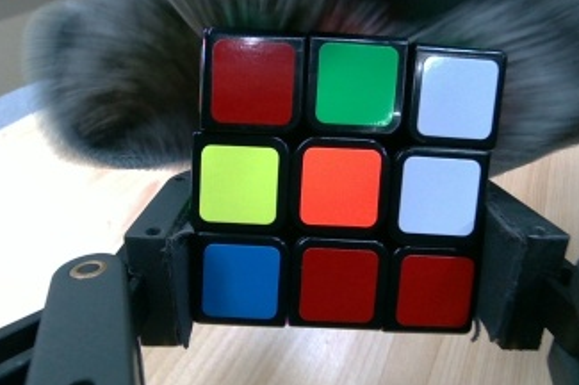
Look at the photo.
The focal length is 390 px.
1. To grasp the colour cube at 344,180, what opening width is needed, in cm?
Approx. 6.0 cm
